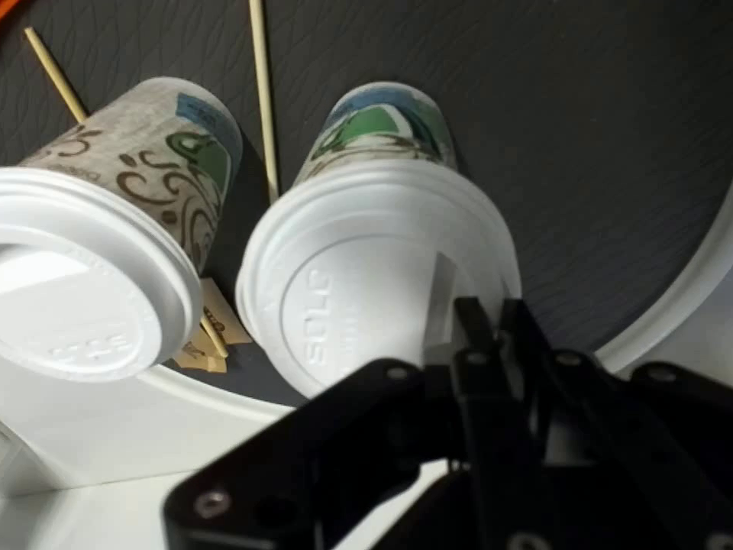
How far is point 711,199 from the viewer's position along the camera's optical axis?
0.896 feet

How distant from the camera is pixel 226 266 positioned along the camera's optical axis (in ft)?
1.14

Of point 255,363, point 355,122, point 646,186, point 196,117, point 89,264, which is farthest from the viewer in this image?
point 255,363

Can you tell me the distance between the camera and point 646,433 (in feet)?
0.30

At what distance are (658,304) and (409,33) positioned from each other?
21.4 cm

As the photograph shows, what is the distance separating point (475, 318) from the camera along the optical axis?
0.491 feet

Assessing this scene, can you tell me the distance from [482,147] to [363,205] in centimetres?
13.5

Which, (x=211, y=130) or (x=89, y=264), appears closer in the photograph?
(x=89, y=264)

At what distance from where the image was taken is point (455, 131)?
0.27 metres

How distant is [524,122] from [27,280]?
21.2 cm

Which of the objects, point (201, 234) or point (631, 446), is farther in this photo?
point (201, 234)

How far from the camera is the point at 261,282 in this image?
17.5 cm

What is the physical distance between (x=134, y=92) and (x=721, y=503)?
0.871ft

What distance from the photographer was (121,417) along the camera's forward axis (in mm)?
527

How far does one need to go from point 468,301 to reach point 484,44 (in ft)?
0.44

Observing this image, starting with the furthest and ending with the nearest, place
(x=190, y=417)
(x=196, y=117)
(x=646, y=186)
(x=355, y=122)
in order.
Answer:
(x=190, y=417), (x=646, y=186), (x=196, y=117), (x=355, y=122)

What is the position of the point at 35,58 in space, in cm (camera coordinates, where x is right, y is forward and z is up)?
(-15.8, 27.4, 10.4)

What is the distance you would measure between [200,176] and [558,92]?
0.526 ft

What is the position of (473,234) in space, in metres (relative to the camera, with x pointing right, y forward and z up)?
(0.031, 0.162, 0.012)

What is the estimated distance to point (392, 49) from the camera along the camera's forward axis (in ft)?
0.81

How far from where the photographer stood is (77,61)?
0.27m

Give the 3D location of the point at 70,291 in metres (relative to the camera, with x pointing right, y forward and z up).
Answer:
(-0.097, 0.188, -0.005)

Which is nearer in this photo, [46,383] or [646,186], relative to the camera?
[646,186]
